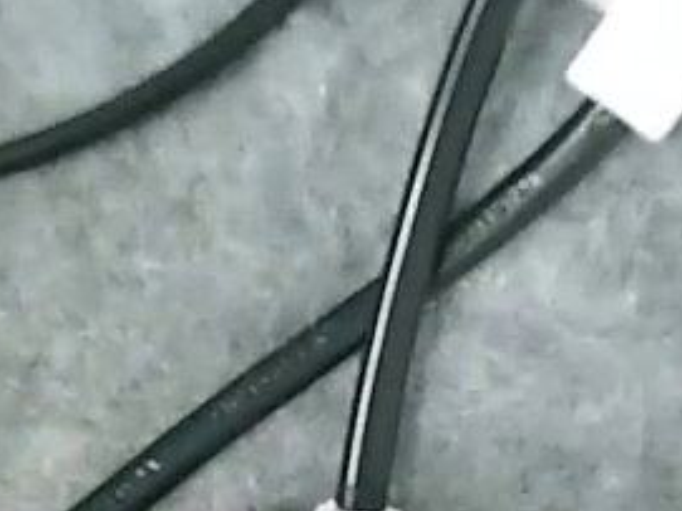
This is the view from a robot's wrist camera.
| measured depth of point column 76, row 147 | 0.123 meters |
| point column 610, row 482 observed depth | 0.132 meters |
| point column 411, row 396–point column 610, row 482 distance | 0.026 meters |
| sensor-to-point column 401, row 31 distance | 0.126 meters |
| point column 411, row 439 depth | 0.130 meters |
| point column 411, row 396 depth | 0.129 meters |
